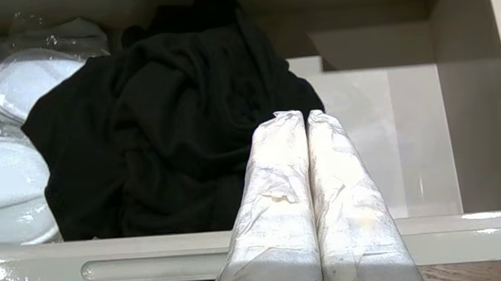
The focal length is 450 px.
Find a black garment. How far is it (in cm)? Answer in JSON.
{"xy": [139, 129], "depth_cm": 38.0}
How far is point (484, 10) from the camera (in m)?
0.368
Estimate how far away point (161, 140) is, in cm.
34.4
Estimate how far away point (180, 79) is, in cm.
37.2
